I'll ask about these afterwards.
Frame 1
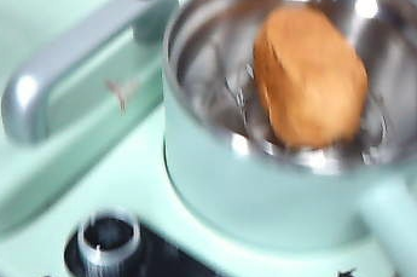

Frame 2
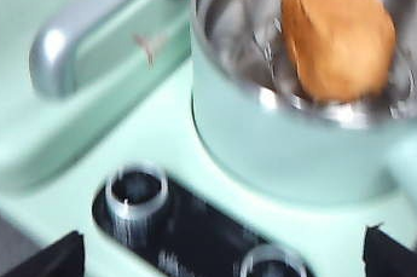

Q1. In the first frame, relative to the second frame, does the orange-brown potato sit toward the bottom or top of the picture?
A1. bottom

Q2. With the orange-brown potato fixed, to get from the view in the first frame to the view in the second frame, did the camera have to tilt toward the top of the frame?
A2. no

